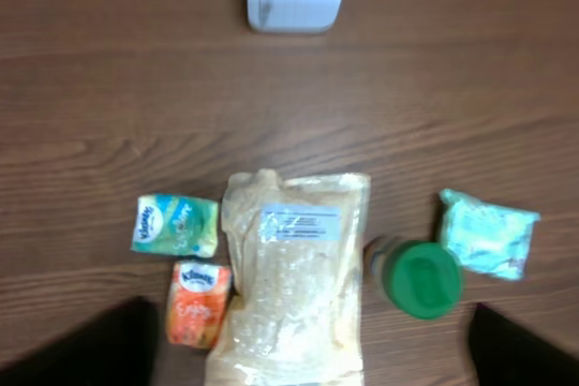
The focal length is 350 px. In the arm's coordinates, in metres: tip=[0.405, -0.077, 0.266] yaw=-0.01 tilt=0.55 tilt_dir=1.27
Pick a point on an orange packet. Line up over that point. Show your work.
Orange packet: pixel (199, 283)
Spot straight below the gripper: (265, 248)
Offset right in the image ≈ -0.060 m
Offset up in the image ≈ -0.034 m
Image right, in the arm's axes = (cos(yaw), sin(yaw)) = (cos(-0.01), sin(-0.01)) = (1.000, -0.010)
Image up, in the arm's axes = (-sin(yaw), cos(yaw)) = (0.010, 1.000)
Move = offset right × image right + offset up × image up = -0.060 × (1.000, -0.010) + (-0.034) × (0.010, 1.000) = (-0.060, -0.033) m
Target = tip + move = (0.405, -0.077) + (-0.060, -0.033) = (0.345, -0.110) m
Length of the move = √((-0.060)² + (-0.033)²) = 0.068 m
Lined up before moving (within 0.02 m)? 0.068 ≥ 0.02, so no
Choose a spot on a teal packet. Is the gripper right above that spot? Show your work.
Teal packet: pixel (486, 232)
Spot straight below the gripper: (265, 248)
Offset right in the image ≈ 0.234 m
Offset up in the image ≈ 0.015 m
Image right, in the arm's axes = (cos(yaw), sin(yaw)) = (cos(-0.01), sin(-0.01)) = (1.000, -0.010)
Image up, in the arm's axes = (-sin(yaw), cos(yaw)) = (0.010, 1.000)
Move = offset right × image right + offset up × image up = 0.234 × (1.000, -0.010) + 0.015 × (0.010, 1.000) = (0.234, 0.013) m
Target = tip + move = (0.405, -0.077) + (0.234, 0.013) = (0.639, -0.064) m
Length of the move = √(0.234² + 0.013²) = 0.234 m
Lined up (within 0.02 m)? 0.234 ≥ 0.02, so no
